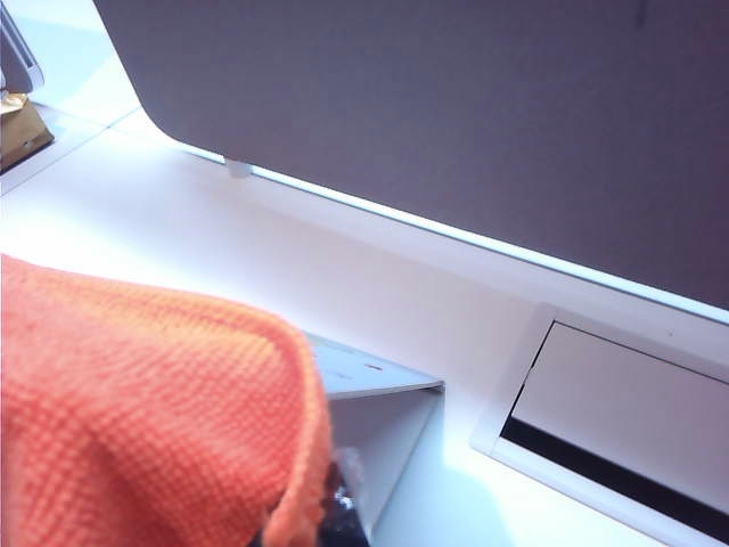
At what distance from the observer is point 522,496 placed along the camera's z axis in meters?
0.271

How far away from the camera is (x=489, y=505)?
27.0cm

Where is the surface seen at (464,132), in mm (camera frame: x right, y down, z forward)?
(58, -87, 323)

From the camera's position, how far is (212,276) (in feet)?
1.336

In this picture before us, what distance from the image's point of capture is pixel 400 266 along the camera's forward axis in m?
0.396

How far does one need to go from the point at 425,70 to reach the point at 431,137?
46 millimetres

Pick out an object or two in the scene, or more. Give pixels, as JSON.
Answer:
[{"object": "cloth", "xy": [138, 411]}, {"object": "thin-edged pale panel", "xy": [382, 399]}, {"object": "recessed cable hatch", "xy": [621, 427]}]

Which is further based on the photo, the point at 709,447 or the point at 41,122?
the point at 41,122

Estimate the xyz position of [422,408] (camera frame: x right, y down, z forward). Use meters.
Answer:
(0.030, 0.081, 0.306)

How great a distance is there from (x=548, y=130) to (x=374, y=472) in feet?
0.695

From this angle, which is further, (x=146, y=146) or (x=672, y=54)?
(x=146, y=146)

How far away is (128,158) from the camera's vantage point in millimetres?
539

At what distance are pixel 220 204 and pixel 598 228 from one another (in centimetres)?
31.7

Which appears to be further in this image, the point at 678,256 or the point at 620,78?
the point at 678,256

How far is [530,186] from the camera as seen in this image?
32.6 cm

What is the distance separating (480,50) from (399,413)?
208 mm

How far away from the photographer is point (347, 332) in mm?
357

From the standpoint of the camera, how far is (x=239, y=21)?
355 millimetres
